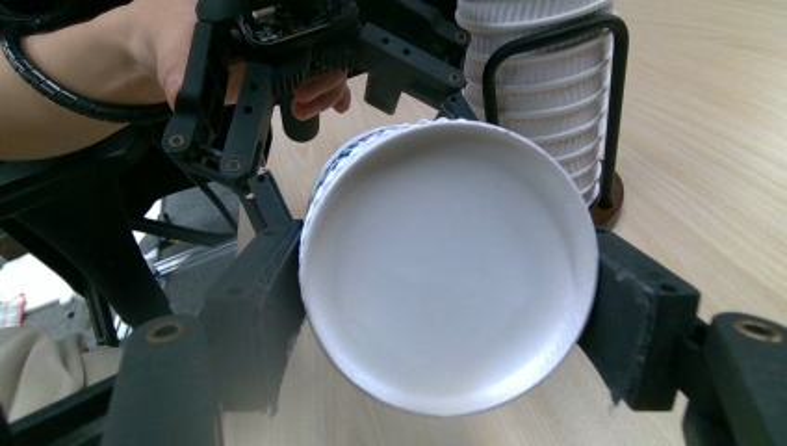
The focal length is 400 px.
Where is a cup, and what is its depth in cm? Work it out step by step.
Location: (444, 270)
Opposite edges: (448, 119), (448, 415)
Size in the image = 415 − 119 = 296 px
Actual size ≈ 5.6 cm
Depth = focal length × actual size ÷ size in the image = 400 × 5.6 ÷ 296 = 7.6 cm
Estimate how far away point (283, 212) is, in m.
0.143
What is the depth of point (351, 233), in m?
0.079
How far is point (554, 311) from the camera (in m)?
0.082
